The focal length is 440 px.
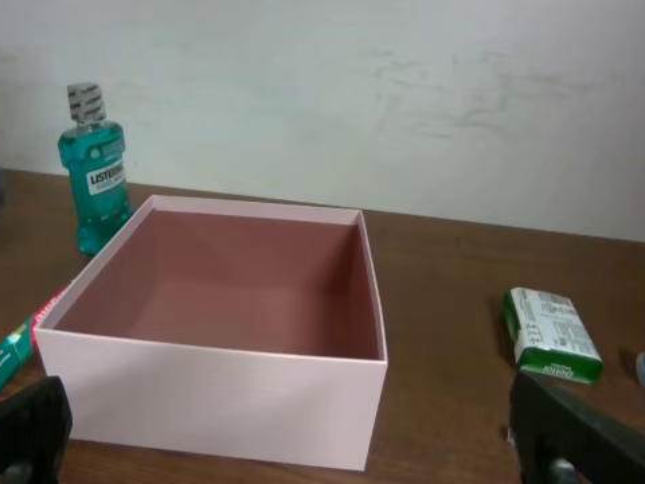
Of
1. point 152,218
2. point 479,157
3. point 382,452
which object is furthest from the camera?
point 479,157

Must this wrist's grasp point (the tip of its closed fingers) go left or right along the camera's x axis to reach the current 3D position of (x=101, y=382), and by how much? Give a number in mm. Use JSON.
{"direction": "left", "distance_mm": 116}

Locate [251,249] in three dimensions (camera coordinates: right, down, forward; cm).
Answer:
(-6.8, 0.7, 41.1)

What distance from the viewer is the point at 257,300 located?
41.5cm

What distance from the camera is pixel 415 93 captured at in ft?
1.812

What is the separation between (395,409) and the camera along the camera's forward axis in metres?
0.320

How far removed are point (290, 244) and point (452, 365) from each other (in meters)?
0.172

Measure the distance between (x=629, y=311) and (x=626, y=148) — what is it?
0.695 ft

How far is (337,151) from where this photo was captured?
598mm

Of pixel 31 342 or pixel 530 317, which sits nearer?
pixel 31 342

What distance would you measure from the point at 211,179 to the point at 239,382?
458 millimetres

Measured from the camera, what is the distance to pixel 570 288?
491 millimetres

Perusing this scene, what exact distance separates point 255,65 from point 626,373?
0.505m

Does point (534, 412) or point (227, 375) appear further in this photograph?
point (227, 375)

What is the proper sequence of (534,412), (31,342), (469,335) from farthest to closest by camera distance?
(469,335) > (31,342) > (534,412)

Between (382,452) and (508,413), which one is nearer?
(382,452)

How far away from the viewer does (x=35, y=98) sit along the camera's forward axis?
0.605 meters

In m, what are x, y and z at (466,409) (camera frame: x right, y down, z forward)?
(0.104, 0.122, 0.328)

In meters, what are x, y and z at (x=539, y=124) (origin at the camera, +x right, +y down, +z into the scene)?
(0.262, -0.143, 0.555)

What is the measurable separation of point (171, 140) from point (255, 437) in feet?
1.580

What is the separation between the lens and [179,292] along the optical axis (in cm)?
41.4

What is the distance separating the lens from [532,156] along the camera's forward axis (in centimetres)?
57.4

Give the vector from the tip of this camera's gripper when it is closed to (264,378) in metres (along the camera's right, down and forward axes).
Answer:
(-0.021, 0.038, 0.136)

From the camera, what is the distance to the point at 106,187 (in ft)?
1.432

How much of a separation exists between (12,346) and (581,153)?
63.8 cm

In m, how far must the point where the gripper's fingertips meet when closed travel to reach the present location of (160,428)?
0.199

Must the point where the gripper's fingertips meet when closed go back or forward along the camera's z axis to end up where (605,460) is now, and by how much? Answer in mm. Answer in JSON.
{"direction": "back", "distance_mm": 22}
